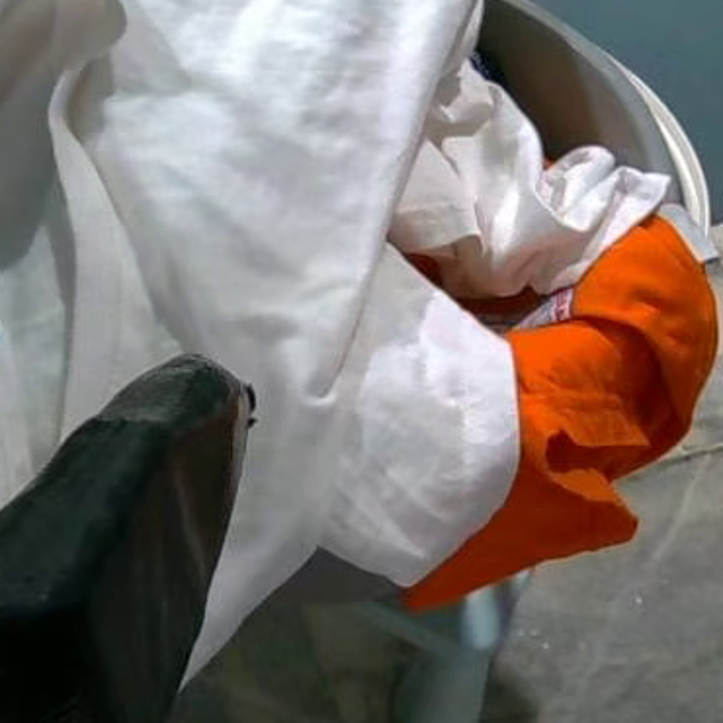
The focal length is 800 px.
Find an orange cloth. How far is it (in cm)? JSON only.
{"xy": [612, 380], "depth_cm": 29.7}
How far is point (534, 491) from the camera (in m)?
0.279
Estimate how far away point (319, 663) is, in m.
0.793
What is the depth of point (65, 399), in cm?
24.3
